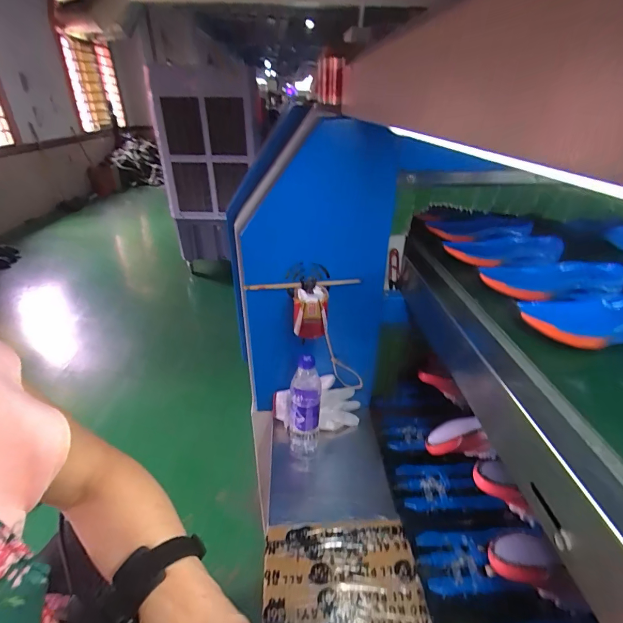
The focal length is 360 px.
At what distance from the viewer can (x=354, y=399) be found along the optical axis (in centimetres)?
84.5

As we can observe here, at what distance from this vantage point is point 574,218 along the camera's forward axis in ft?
2.378

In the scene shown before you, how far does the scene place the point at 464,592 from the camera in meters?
0.594

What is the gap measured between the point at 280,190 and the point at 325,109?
0.189 metres

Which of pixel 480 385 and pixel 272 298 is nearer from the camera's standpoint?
pixel 272 298

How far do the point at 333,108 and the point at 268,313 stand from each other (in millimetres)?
390

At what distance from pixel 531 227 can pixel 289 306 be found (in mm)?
540

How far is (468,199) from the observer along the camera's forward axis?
2.218ft

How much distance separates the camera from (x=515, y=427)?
800mm

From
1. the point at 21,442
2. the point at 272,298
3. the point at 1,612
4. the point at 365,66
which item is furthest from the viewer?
the point at 272,298

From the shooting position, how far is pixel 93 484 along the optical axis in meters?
0.334

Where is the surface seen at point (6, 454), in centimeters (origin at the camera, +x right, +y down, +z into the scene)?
(-18.1, 8.5, 21.5)

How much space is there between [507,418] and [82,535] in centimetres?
81.2

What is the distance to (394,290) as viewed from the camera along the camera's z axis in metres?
0.766

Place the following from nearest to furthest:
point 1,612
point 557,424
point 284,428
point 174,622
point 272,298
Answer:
point 1,612, point 174,622, point 557,424, point 272,298, point 284,428

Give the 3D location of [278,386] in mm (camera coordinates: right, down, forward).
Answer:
(-78, 175, 844)

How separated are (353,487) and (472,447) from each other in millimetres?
290

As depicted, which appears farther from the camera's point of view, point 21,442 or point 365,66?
point 365,66

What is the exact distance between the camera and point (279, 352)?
80.5cm

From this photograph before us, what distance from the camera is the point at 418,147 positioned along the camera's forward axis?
1.837 feet

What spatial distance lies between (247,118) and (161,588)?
280.6 cm

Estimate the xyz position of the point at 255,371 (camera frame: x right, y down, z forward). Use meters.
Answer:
(-0.130, 0.140, 0.842)

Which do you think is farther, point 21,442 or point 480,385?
point 480,385
